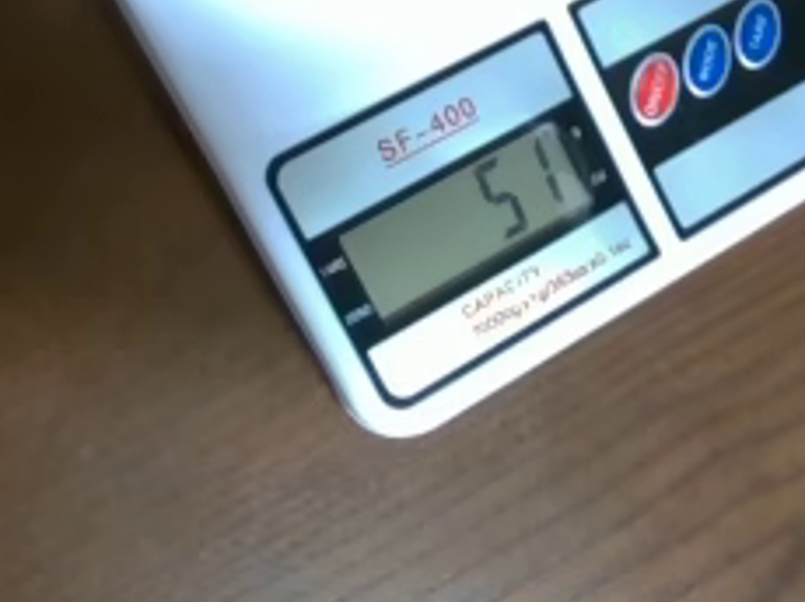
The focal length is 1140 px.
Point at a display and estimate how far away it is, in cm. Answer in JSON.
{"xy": [512, 197], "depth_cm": 23.1}
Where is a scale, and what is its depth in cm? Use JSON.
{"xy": [519, 92], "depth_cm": 23.2}
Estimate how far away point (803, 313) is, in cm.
26.5
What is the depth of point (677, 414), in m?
0.254
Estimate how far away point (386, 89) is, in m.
0.223
